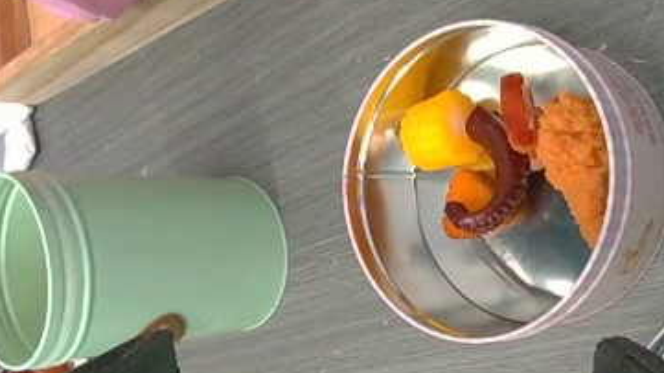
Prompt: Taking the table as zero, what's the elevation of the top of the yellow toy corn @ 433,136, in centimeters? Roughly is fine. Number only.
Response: 4

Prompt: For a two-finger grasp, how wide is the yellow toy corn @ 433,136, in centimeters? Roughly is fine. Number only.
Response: 3

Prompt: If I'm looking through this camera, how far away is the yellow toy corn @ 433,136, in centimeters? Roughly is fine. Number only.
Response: 34

